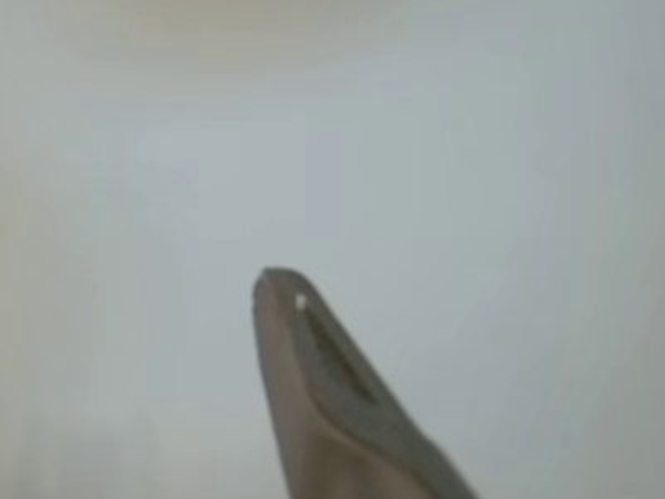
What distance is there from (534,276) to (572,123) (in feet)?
0.255

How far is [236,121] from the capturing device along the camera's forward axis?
301 millimetres

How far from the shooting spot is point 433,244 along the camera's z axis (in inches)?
14.26

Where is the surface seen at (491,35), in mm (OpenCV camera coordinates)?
(53, -73, 301)

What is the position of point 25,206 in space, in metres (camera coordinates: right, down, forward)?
(-0.119, -0.016, 0.306)

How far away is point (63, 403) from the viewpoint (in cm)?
39.0

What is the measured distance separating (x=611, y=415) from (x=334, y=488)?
0.407 meters

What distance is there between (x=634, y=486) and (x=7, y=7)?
429 millimetres

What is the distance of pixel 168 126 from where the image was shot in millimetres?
296

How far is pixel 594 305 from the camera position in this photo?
407 mm

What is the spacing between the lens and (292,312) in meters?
0.097

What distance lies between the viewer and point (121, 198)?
31.3cm

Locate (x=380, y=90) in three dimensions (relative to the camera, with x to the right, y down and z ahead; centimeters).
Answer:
(1.6, -5.7, 30.6)

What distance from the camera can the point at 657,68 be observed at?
0.326m

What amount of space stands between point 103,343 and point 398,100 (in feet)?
0.555

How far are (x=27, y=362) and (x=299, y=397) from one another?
0.309 m

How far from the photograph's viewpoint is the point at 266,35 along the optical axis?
0.920ft
